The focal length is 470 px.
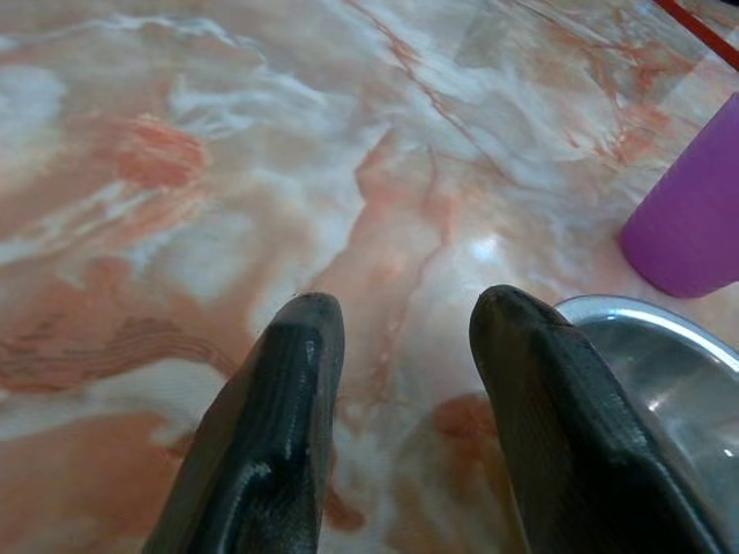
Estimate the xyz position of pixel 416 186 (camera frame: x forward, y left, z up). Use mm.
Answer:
(226, -21, 43)

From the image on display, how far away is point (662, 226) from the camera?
0.229m

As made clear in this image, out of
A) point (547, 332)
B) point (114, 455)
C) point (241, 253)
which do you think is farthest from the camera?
point (241, 253)

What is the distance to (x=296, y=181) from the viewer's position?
0.201 metres

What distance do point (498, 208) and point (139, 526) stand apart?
19.8 cm

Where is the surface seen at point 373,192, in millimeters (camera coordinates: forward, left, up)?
(213, 0, 38)

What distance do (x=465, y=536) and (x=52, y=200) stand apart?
0.169 meters

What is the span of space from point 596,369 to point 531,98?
320 mm

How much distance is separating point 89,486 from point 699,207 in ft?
0.824

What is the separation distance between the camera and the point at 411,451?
14.0 centimetres

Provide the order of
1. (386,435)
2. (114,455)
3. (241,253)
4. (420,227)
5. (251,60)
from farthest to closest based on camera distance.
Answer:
(251,60), (420,227), (241,253), (386,435), (114,455)

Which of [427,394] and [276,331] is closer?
[276,331]

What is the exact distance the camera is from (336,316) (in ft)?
0.304

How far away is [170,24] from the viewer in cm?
24.9

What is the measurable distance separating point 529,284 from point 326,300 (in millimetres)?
137

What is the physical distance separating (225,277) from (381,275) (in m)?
0.058

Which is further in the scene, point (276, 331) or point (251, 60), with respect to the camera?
point (251, 60)

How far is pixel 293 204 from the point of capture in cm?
19.2

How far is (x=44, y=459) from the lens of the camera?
110 millimetres

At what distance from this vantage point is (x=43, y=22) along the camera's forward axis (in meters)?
0.218

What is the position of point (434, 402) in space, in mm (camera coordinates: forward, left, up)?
(154, -20, -42)

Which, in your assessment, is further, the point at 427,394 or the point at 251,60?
the point at 251,60

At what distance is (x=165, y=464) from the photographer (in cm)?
11.7
